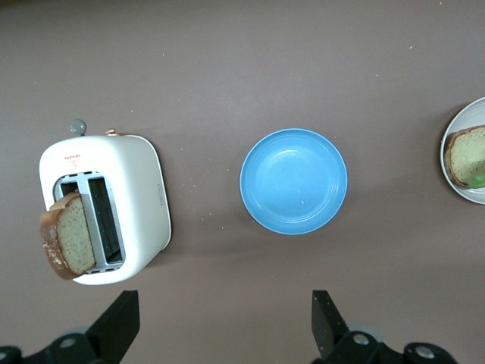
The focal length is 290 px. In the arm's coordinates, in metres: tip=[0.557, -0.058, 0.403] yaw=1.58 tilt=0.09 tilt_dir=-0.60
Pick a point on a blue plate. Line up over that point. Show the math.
Blue plate: pixel (293, 180)
Going straight down, the gripper lands at: (250, 183)
Gap right in the picture: about 0.082 m
Gap up in the picture: about 0.003 m
Picture right, in the arm's axes = (cos(yaw), sin(yaw)) = (cos(1.58), sin(1.58)) = (-0.009, 1.000)
Picture up, in the arm's axes = (-sin(yaw), cos(yaw)) = (-1.000, -0.009)
Move = gap right * picture right + gap up * picture up = 0.082 * (-0.009, 1.000) + 0.003 * (-1.000, -0.009) = (-0.004, 0.082) m
Goal = tip + move = (0.557, -0.058) + (-0.004, 0.082) = (0.553, 0.024) m
Length of the move = sqrt((-0.004)^2 + 0.082^2) = 0.082 m
Already lined up (within 0.02 m)? 0.082 >= 0.02, so no
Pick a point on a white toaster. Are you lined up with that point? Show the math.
White toaster: pixel (140, 174)
Going straight down, the gripper lands at: (250, 183)
Gap right in the picture: about -0.172 m
Gap up in the picture: about 0.033 m
Picture right, in the arm's axes = (cos(yaw), sin(yaw)) = (cos(1.58), sin(1.58)) = (-0.009, 1.000)
Picture up, in the arm's axes = (-sin(yaw), cos(yaw)) = (-1.000, -0.009)
Move = gap right * picture right + gap up * picture up = -0.172 * (-0.009, 1.000) + 0.033 * (-1.000, -0.009) = (-0.031, -0.172) m
Goal = tip + move = (0.557, -0.058) + (-0.031, -0.172) = (0.526, -0.230) m
Length of the move = sqrt((-0.031)^2 + (-0.172)^2) = 0.175 m
Lined up (within 0.02 m)? 0.175 >= 0.02, so no
